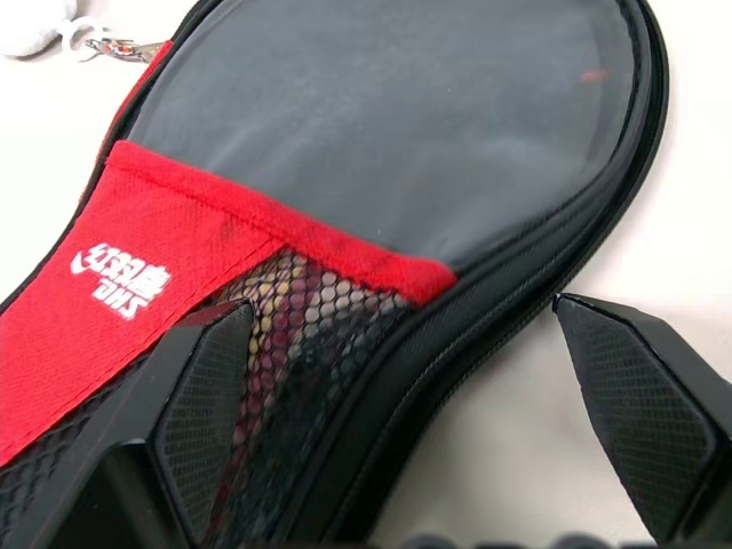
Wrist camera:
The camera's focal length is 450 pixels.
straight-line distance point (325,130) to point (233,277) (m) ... 0.05
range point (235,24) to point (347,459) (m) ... 0.16
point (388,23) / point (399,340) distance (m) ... 0.12
